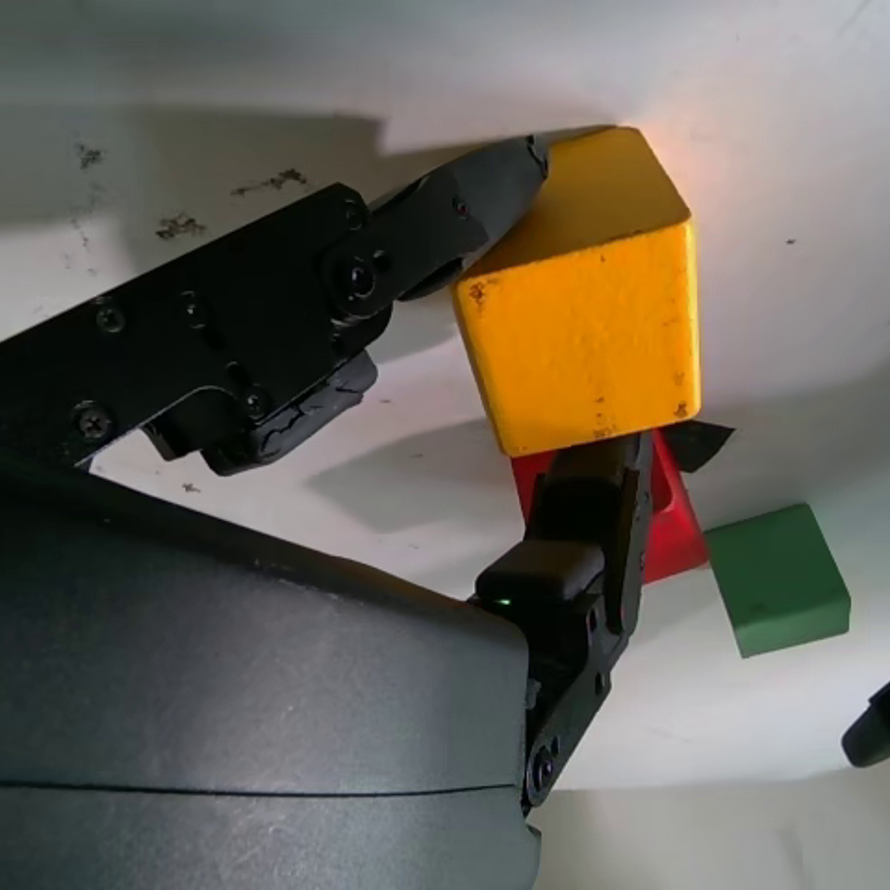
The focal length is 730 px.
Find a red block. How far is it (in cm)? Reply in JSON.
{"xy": [677, 547], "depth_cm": 22.6}
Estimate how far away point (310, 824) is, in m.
0.066
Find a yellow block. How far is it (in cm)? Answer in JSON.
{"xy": [577, 316], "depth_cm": 12.2}
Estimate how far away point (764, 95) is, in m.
0.157
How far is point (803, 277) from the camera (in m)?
0.205
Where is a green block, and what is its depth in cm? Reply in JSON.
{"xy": [783, 592], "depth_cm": 29.6}
